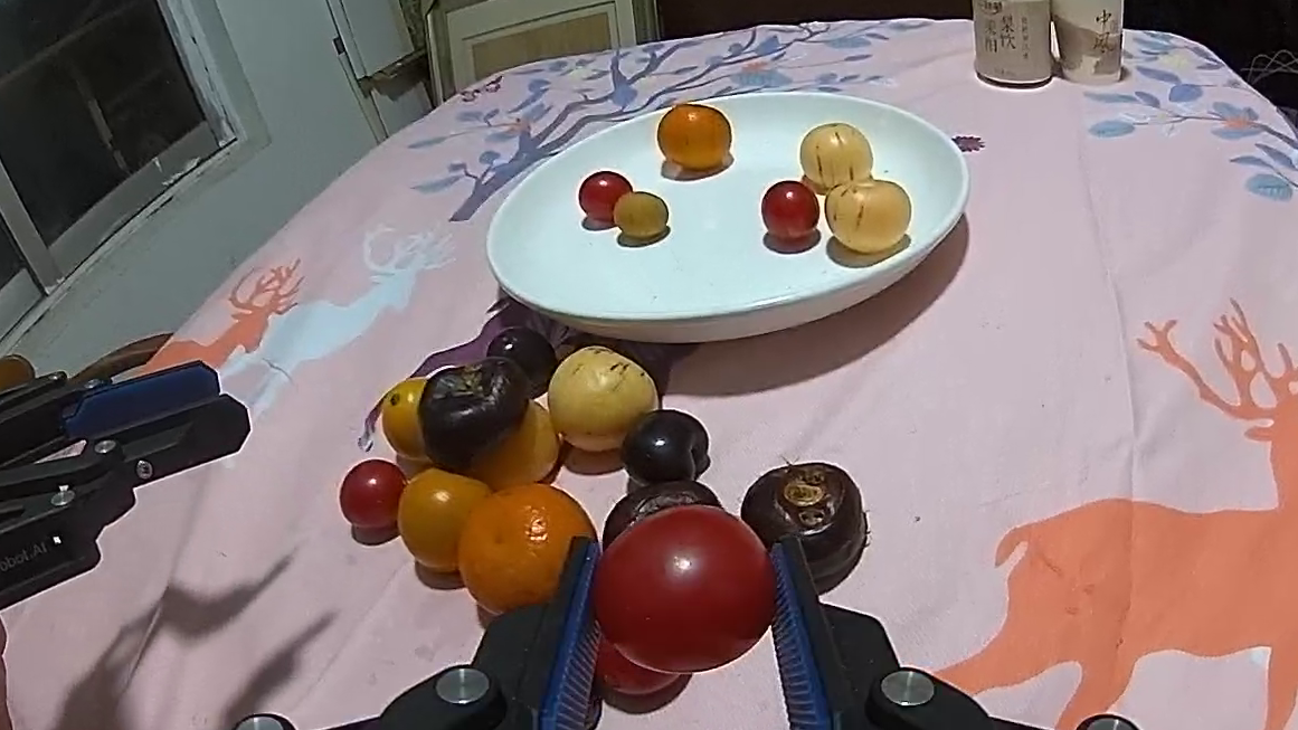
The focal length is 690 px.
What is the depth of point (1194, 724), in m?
0.14
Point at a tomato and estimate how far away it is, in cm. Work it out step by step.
Pixel: (684, 601)
Endpoints: (664, 510), (704, 670)
Apparent size = sqrt((704 - 664)^2 + (670 - 510)^2) = 165 px
Actual size: about 2.8 cm
Depth = focal length * actual size / apparent size = 690 * 2.8 / 165 = 11.7 cm
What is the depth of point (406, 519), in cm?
22.7
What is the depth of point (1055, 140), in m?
0.40
